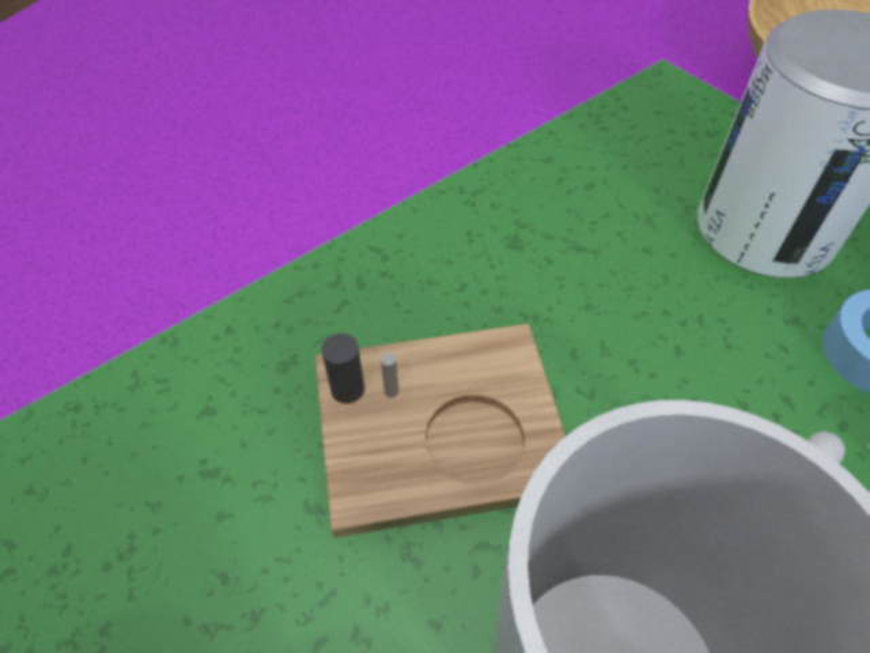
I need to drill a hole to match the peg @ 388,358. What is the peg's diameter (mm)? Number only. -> 7
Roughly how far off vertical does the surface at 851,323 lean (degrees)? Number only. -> 90
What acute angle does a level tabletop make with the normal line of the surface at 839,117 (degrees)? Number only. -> 0
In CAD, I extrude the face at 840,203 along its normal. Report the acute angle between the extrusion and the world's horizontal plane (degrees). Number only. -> 0
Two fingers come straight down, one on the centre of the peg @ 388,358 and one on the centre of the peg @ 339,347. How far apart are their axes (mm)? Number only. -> 20
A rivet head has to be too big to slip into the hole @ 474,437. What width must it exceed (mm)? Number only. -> 43
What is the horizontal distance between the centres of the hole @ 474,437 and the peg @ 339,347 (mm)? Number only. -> 61
